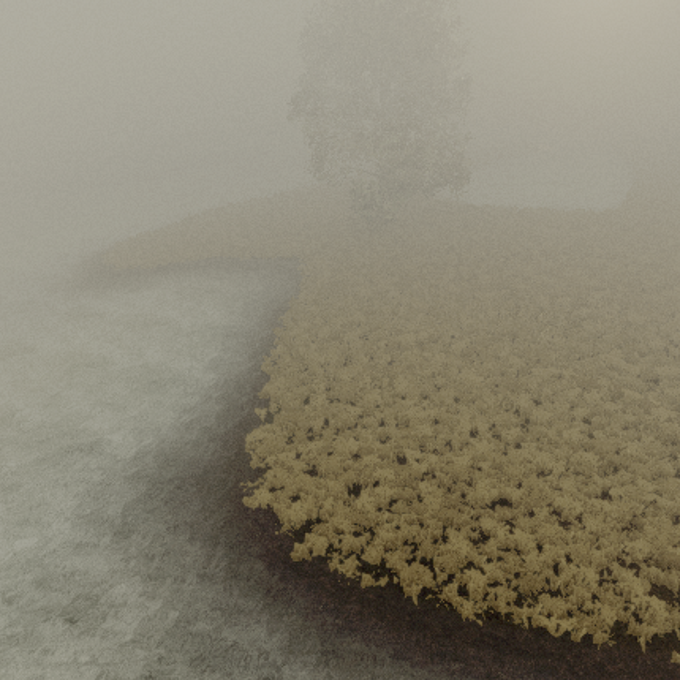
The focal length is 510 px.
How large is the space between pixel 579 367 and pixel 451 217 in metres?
24.6

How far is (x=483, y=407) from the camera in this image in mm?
18325

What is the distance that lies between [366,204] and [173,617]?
3314cm

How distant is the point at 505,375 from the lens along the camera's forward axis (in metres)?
20.2

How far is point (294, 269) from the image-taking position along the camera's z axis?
34.6 m

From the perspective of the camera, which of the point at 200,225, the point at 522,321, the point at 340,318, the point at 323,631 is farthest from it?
the point at 200,225

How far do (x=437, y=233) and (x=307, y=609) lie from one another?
103ft

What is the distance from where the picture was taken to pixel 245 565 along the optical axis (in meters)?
12.7

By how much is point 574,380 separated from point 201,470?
13694 millimetres

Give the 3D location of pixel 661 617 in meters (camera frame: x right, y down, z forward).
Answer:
(6.49, 5.68, 10.94)

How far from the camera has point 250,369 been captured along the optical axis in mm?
22183

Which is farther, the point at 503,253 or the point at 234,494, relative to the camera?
the point at 503,253

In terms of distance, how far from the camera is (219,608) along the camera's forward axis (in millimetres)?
11703

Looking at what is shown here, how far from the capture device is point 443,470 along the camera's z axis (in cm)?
1514

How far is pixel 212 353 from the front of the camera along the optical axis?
2390 cm

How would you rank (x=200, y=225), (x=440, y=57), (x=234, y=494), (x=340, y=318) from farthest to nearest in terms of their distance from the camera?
(x=200, y=225)
(x=440, y=57)
(x=340, y=318)
(x=234, y=494)

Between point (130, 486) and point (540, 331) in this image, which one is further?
point (540, 331)

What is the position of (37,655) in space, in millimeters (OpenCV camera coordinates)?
(-6948, 7236, 10746)

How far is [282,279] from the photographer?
32978mm

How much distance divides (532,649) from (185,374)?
54.4 ft

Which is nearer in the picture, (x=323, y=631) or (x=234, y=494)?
(x=323, y=631)

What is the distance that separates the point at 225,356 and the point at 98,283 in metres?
16.9
